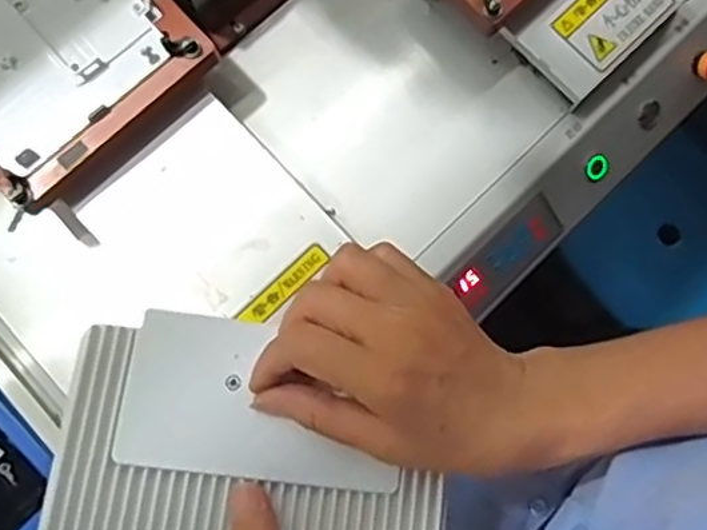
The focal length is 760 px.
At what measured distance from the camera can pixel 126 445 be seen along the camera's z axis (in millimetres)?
368

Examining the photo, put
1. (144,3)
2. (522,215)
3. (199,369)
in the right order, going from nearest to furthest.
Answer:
(199,369) < (144,3) < (522,215)

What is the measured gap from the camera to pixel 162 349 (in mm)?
378

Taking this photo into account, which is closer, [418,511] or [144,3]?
[418,511]

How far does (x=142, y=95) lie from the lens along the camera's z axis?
0.48m

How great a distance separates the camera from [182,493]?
367 mm

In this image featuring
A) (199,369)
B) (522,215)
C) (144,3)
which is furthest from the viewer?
(522,215)

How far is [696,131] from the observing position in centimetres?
98.2

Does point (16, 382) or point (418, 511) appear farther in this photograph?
point (16, 382)

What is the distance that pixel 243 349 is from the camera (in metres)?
0.38

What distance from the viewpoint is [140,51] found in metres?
0.48

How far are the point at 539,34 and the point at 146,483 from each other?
0.37m

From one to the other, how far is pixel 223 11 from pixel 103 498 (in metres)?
0.33

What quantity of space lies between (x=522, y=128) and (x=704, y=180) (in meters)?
0.54

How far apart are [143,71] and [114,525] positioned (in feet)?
0.89

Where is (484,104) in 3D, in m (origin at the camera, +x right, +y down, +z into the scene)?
(0.096, -0.118, 0.542)

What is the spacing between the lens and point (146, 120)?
49.9cm

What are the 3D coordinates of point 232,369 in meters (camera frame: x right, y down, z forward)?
(-0.058, 0.049, 0.378)

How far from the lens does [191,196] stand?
19.85 inches

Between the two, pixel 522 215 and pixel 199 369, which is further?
pixel 522 215

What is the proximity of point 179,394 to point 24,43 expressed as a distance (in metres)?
0.26

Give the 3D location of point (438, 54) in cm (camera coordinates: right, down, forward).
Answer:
(6.3, -15.9, 55.1)

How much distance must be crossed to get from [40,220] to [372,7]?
282 mm
